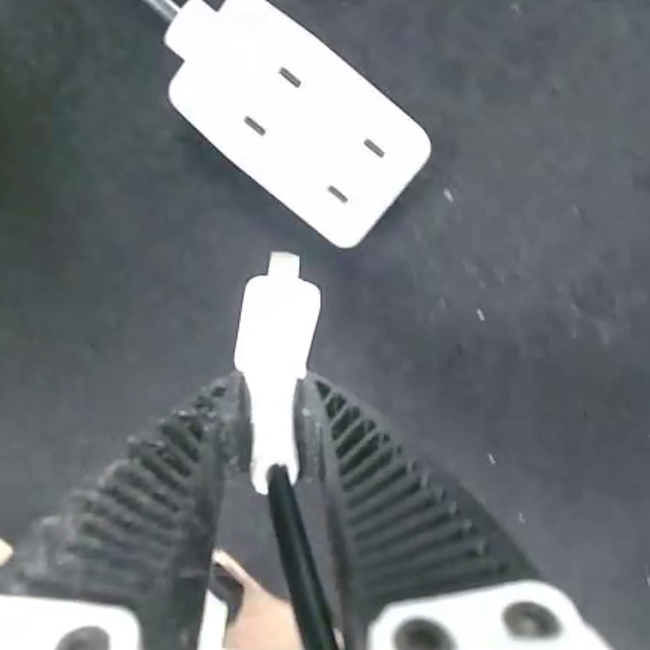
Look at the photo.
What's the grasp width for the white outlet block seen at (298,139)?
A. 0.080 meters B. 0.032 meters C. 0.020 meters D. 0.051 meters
B
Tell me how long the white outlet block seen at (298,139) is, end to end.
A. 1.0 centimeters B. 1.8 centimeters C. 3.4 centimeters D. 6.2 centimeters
D
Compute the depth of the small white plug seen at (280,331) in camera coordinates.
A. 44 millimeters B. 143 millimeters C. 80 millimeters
B
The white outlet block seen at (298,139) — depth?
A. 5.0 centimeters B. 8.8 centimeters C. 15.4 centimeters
C
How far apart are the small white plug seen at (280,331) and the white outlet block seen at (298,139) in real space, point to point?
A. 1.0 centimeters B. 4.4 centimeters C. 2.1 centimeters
B
